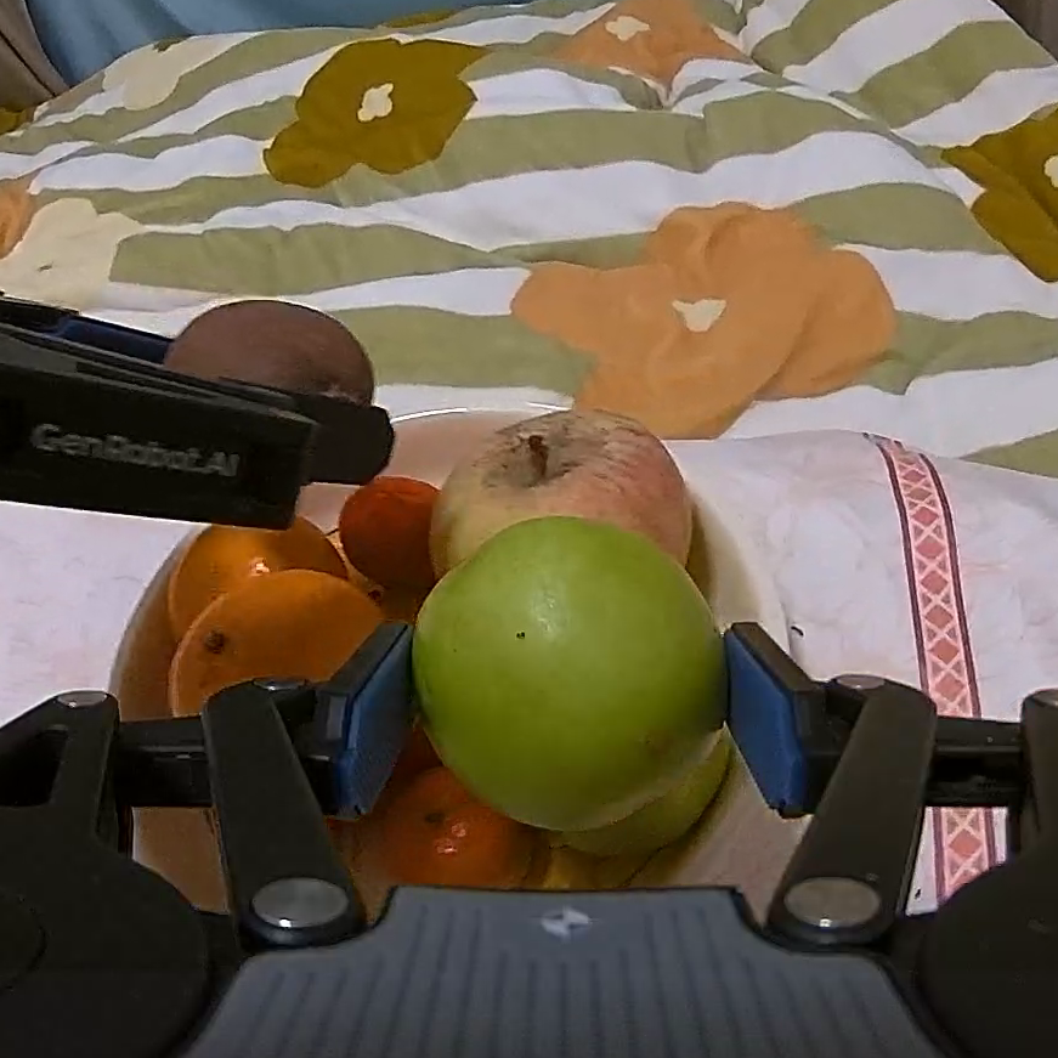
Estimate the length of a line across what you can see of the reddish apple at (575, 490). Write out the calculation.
Real span ≈ 6.7 cm
Opposite edges: (437, 497), (686, 486)
Span in pixels = √((686 - 437)² + (497 - 486)²) = 249 px
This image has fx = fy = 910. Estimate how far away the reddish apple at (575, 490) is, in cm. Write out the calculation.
Distance = focal length · real span / span in pixels = 910 · 6.7 / 249 = 24.5 cm
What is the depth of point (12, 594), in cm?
32.0
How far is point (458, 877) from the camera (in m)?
0.196
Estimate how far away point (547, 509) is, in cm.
22.5
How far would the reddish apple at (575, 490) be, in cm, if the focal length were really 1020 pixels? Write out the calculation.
Distance = focal length · real span / span in pixels = 1020 · 6.7 / 249 = 27.4 cm
